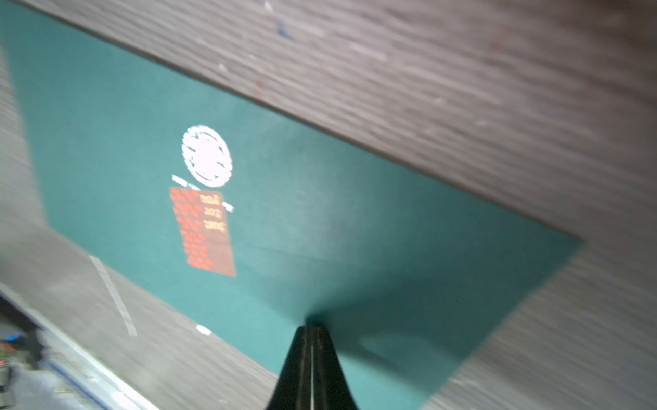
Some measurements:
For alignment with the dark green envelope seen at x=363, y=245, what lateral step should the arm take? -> It comes to 0.5 in to the right.
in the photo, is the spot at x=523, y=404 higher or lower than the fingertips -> The spot at x=523, y=404 is lower in the photo.
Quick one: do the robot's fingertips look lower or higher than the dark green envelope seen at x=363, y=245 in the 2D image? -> In the 2D image, the robot's fingertips appear lower than the dark green envelope seen at x=363, y=245.
